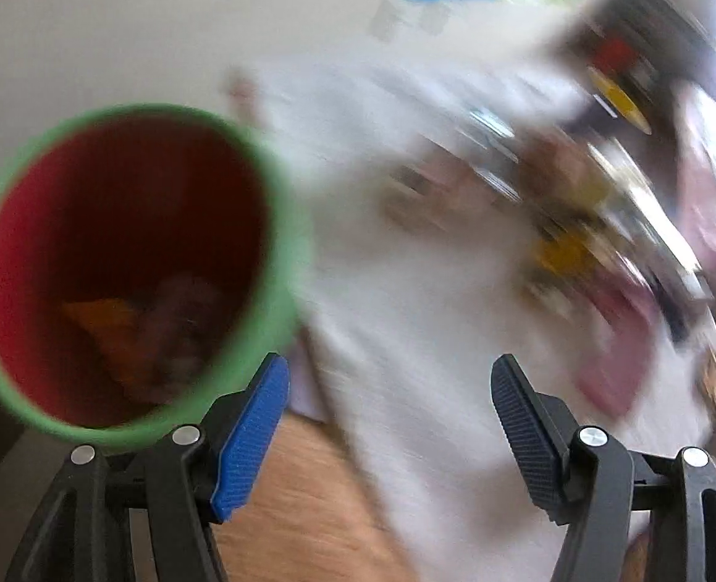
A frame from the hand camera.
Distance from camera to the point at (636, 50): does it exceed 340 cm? No.
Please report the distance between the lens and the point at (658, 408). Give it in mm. 283 mm.
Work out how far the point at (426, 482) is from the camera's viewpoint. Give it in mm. 210 mm.
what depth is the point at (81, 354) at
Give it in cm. 28.2 cm.
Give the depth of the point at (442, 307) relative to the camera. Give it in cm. 26.1 cm.
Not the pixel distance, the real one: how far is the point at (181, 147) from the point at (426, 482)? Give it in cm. 28.9 cm.
